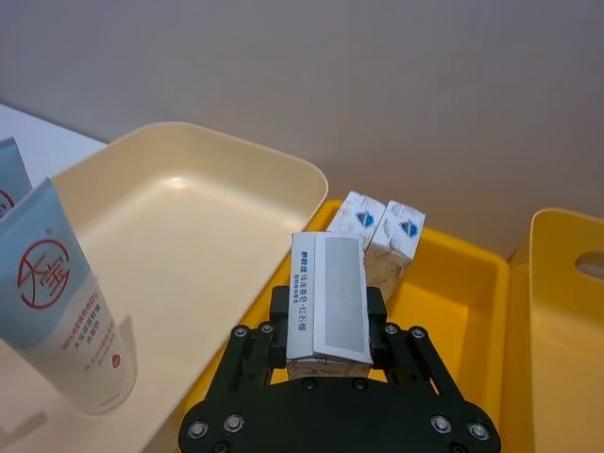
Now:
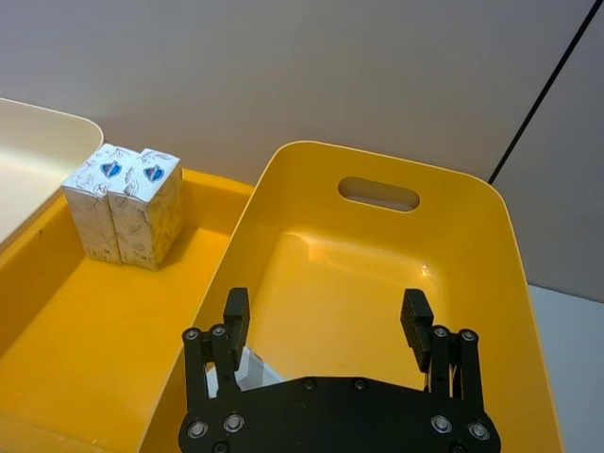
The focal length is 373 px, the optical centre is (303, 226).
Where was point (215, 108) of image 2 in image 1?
[458, 167]
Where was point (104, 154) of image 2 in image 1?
[354, 202]
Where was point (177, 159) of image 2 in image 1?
[424, 216]
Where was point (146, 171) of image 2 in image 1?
[402, 225]
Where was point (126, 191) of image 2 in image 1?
[391, 244]
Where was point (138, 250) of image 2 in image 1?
hidden
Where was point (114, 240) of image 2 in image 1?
hidden
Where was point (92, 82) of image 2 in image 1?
[330, 130]
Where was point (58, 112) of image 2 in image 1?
[281, 154]
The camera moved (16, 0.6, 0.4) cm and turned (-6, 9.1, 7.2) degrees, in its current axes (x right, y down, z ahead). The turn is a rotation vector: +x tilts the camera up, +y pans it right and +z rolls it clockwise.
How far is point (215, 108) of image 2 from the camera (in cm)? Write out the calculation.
In image 1: (458, 167)
Lens distortion: small
Corrected for the turn = (458, 167) rotated by (6, -9.1, -7.2) degrees = (385, 115)
Shift in x = 385 - 215 = 170 px
Pixels from centre = 385 - 303 = 82 px
Depth = (focal length * move right - pixels from centre * move ahead) / shift = (373 * 16 - 82 * 0.4) / 170 = (5968 - 32.8) / 170 = 5935.2 / 170 = 34.9 cm
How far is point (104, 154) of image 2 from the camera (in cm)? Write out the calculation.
In image 1: (354, 202)
Lens distortion: small
Corrected for the turn = (354, 202) rotated by (6, -9.1, -7.2) degrees = (289, 160)
Shift in x = 289 - 104 = 185 px
Pixels from centre = 289 - 303 = -14 px
Depth = (focal length * move right - pixels from centre * move ahead) / shift = (373 * 16 - (-14) * 0.4) / 185 = (5968 - (-5.6)) / 185 = 5973.6 / 185 = 32.3 cm
